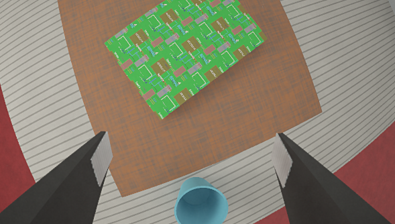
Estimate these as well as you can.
what is distance of the book near <185, 43> to the camera
I need it in millimetres. Leave out the unit.
374
Depth reading at the cup near <200, 206>, in millimetres? Leave out the unit.
399
hey which is further back, the spot at pixel <185, 222> or the spot at pixel <364, 84>
spot at pixel <364, 84>
